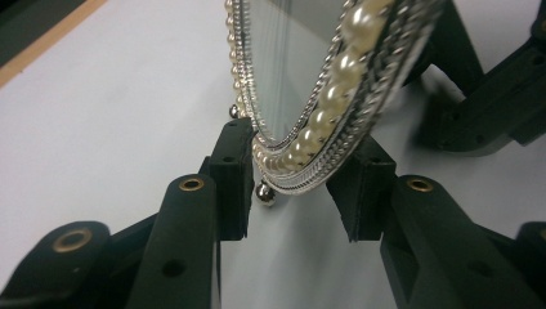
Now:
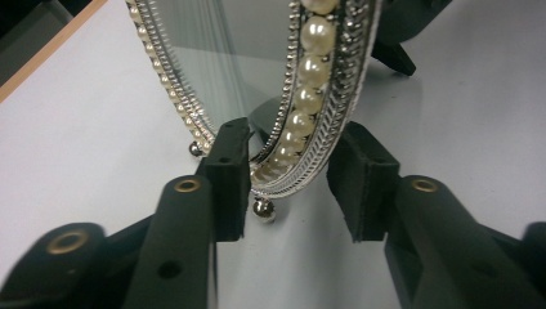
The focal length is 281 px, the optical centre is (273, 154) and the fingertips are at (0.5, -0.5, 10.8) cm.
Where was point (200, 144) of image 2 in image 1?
[239, 110]
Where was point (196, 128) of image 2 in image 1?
[240, 94]
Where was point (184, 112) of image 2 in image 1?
[237, 75]
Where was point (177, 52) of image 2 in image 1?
[251, 15]
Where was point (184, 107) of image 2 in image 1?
[238, 71]
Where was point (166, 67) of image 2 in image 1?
[236, 27]
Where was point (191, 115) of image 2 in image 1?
[240, 80]
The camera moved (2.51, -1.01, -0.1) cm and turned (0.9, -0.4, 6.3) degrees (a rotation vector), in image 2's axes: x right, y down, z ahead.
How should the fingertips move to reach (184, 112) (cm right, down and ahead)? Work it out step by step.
Same point in image 1: (237, 75)
Lens distortion: small
Without the rotation = (237, 75) rotated by (-0.9, 0.4, -6.3) degrees = (231, 84)
Parallax in x = 231 - 184 = 47 px
Pixels from centre = 231 - 273 = -42 px
Depth = (focal length × move right - pixels from centre × move ahead) / parallax = (281 × 2.51 - (-42) × (-0.1)) / 47 = (705.31 - 4.2) / 47 = 701.11 / 47 = 14.9 cm
Right of the camera = (x - centre x) × depth / focal length = (184 - 273) × 14.9 / 281 = -4.7 cm
Down from the camera = (y - centre y) × depth / focal length = (112 - 154) × 14.9 / 281 = -2.2 cm
From the fingertips = (right, down, depth) - fingertips = (-4.7, -2.2, 14.9) - (0.5, -0.5, 10.8) = (-5.2, -1.7, 4.1) cm
If I closed now, would that point be between the fingertips? no
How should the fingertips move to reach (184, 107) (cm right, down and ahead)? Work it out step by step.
Same point in image 1: (238, 71)
Lens distortion: small
Without the rotation = (238, 71) rotated by (-0.9, 0.4, -6.3) degrees = (232, 80)
Parallax in x = 232 - 184 = 48 px
Pixels from centre = 232 - 273 = -41 px
Depth = (focal length × move right - pixels from centre × move ahead) / parallax = (281 × 2.51 - (-41) × (-0.1)) / 48 = (705.31 - 4.1) / 48 = 701.21 / 48 = 14.6 cm
Right of the camera = (x - centre x) × depth / focal length = (184 - 273) × 14.6 / 281 = -4.6 cm
Down from the camera = (y - centre y) × depth / focal length = (107 - 154) × 14.6 / 281 = -2.4 cm
From the fingertips = (right, down, depth) - fingertips = (-4.6, -2.4, 14.6) - (0.5, -0.5, 10.8) = (-5.1, -1.9, 3.8) cm
If I closed now, would that point be between the fingertips? no
